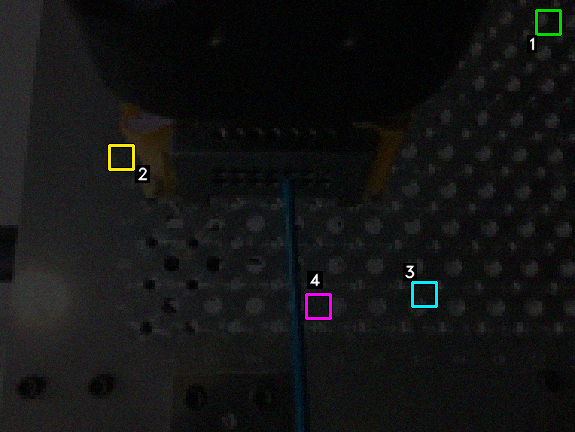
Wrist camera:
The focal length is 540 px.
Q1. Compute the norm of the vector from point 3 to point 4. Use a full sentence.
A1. Point 3 and point 4 sit about 5.4 cm from each other.

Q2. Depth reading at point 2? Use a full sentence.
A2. Point 2 appears at a camera distance of 28.6 cm.

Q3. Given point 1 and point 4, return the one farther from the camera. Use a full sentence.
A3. In terms of distance to the camera, between point 1 and point 4 the larger belongs to point 1.

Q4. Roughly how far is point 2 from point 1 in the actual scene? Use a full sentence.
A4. Measured point to point, point 2 and point 1 are 25.0 cm apart.

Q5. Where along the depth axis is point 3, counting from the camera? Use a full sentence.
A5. The photo places point 3 at a depth of 27.6 cm.

